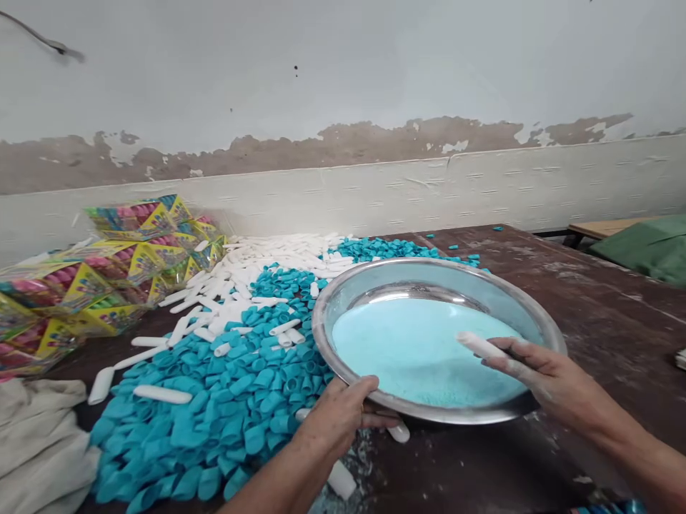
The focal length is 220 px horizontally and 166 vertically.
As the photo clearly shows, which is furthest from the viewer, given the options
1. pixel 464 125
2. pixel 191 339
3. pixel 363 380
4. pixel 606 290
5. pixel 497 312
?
pixel 464 125

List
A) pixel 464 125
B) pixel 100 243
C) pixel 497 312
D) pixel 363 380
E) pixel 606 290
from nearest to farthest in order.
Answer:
pixel 363 380 < pixel 497 312 < pixel 606 290 < pixel 100 243 < pixel 464 125

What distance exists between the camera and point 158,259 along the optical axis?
2.056 ft

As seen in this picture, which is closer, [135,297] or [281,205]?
[135,297]

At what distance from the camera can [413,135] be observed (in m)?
0.766

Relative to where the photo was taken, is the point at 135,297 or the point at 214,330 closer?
the point at 214,330

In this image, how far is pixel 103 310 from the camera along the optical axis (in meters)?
0.531

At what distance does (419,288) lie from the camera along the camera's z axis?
447 millimetres

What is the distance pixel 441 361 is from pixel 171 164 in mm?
1046

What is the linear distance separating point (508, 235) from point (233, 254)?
109.8 cm

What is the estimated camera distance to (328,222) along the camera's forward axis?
0.961 m

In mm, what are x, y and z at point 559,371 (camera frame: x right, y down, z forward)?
(207, 145, 209)

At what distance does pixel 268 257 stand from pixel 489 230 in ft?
3.086

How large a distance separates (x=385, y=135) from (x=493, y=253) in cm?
65.1

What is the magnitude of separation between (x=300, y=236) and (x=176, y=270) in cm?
44.8

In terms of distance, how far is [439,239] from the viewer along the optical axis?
0.926 meters

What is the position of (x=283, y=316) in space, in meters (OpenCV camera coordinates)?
(-0.130, 0.176, 0.496)

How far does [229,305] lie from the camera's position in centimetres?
57.2

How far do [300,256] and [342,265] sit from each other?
0.549 feet

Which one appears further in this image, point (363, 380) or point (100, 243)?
point (100, 243)

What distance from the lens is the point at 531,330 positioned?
1.148 ft

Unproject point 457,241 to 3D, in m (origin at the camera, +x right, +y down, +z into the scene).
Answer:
(0.463, -0.084, 0.896)

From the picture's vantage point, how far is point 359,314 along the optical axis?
17.48 inches
